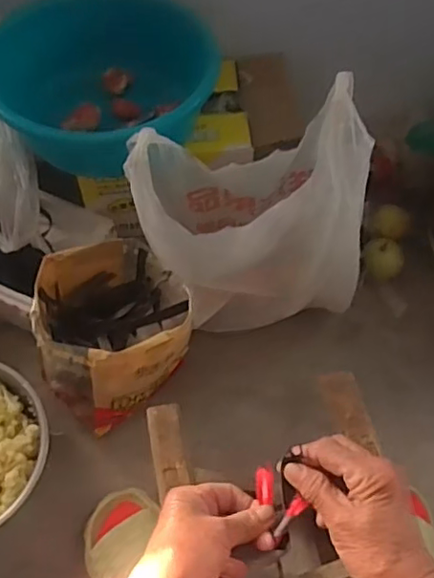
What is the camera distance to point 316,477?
0.425m

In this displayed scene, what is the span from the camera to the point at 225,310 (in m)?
0.876

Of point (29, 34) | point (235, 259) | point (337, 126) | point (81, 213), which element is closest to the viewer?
point (337, 126)

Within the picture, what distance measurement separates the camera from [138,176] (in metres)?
0.659

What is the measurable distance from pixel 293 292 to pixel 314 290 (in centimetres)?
2.9

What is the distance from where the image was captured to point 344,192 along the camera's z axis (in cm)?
69.7

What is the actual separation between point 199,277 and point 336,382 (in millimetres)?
272

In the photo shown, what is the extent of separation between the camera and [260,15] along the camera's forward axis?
1.054m

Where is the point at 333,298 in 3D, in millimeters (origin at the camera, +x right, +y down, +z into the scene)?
(166, 14, 850)

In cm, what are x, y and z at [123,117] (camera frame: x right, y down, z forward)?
(-14.3, -26.4, 93.9)

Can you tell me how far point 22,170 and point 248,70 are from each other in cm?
39.2

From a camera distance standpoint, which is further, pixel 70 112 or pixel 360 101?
pixel 360 101

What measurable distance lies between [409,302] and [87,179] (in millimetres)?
577

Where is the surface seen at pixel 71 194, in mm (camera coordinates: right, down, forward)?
(-232, -150, 969)

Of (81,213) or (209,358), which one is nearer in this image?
(209,358)

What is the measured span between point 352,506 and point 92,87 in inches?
29.64

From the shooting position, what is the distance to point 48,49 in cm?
88.5

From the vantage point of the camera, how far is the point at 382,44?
985mm

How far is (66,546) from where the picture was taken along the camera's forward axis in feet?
2.524

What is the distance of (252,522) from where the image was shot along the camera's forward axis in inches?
17.00

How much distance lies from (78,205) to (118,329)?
1.011 feet

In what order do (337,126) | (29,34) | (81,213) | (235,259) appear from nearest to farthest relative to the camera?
(337,126)
(235,259)
(29,34)
(81,213)

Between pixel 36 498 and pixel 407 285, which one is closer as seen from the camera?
pixel 36 498
